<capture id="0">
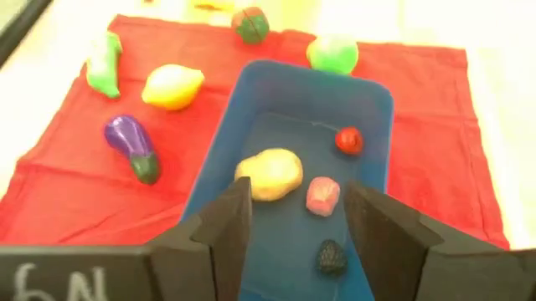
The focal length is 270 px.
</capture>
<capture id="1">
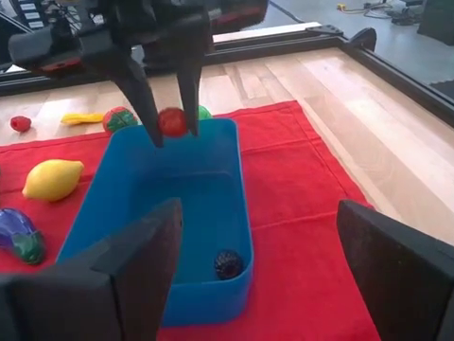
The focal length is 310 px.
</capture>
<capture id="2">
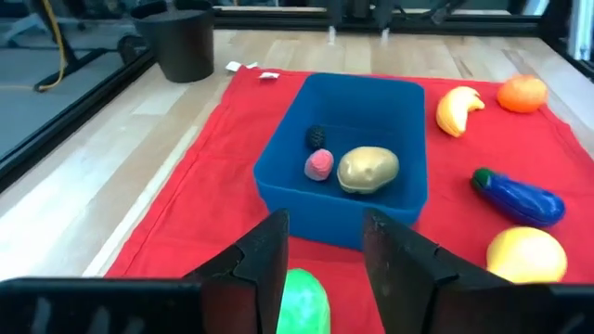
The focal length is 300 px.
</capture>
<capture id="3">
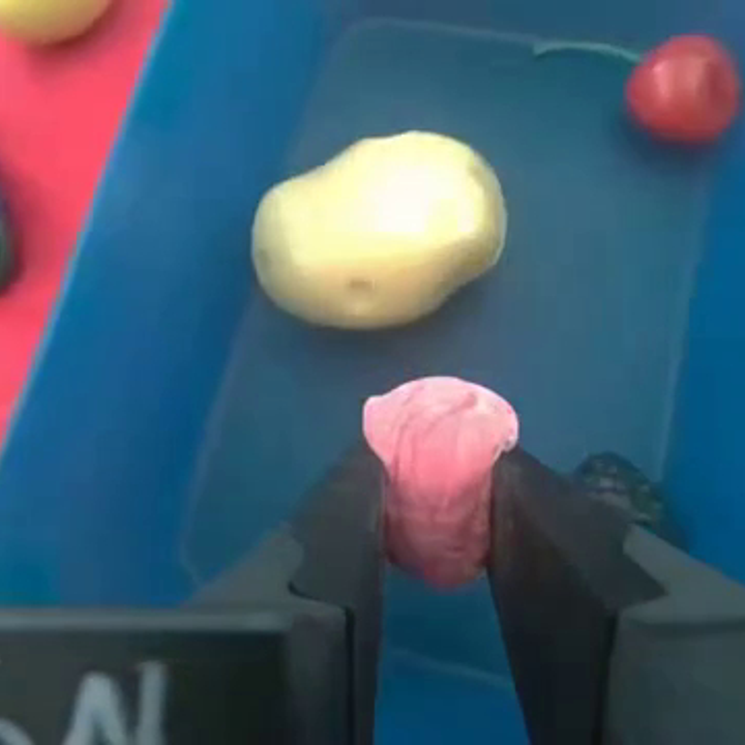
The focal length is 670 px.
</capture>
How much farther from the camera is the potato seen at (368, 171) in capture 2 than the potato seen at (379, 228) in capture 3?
5.0 inches.
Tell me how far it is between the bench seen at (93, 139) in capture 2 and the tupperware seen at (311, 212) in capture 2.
12.2 inches.
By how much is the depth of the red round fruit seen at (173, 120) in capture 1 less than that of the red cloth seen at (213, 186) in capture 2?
2.7 inches.
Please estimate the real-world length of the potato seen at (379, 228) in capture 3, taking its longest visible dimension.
2.3 inches.
